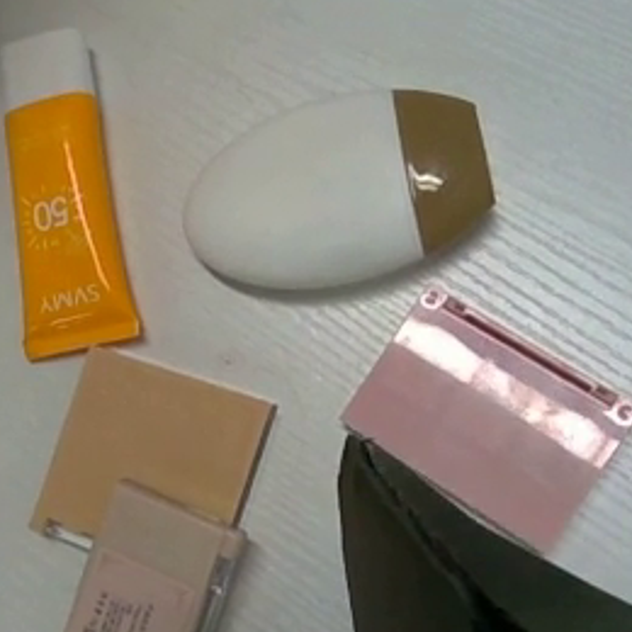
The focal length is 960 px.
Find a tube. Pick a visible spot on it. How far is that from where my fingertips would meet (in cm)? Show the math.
Where the fingertips would meet: at (154, 463), depth ≈ 14.9 cm
Tube: at (79, 305), depth ≈ 33.2 cm
Forward = object depth - fingertip depth = 33.2 - 14.9 = 18.3 cm
Right of the fingertips ≈ -3.4 cm
Down from the fingertips ≈ -3.5 cm
Straight-line distance = sqrt(forward^2 + right^2 + down^2) = sqrt(18.3^2 + (-3.4)^2 + (-3.5)^2) = 18.9 cm
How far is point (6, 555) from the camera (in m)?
0.34
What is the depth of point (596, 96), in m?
0.30
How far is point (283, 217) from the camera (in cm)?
30.5
